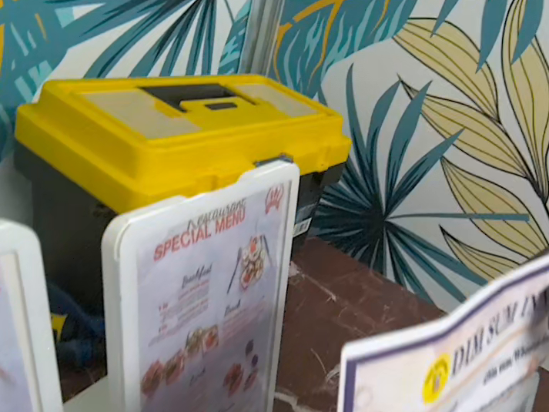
[request] I'd like the distance from the camera to the surface at 537,72. (in cm)
[reply] 64.2 cm.
[request] I'd like the distance from the camera to the surface at 78,220. (in cm)
[reply] 45.1 cm.
[request] I'd like the distance from the camera to the surface at 423,276. (in cm)
[reply] 77.2 cm.
[request] I'd like the distance from the camera to the surface at 215,23. (in cm)
[reply] 75.1 cm.
[request] I'd like the distance from the camera to the surface at 45,28. (in cm)
[reply] 53.0 cm.
[request] I'd like the distance from the camera to the surface at 311,276. (in cm)
[reply] 68.1 cm.
[request] Now find how far the surface at 537,72 is from the surface at 215,23. (in cm)
[reply] 41.9 cm.
[request] Between the surface at 414,54 and the surface at 45,28, how far is it in cm?
[reply] 45.0 cm.
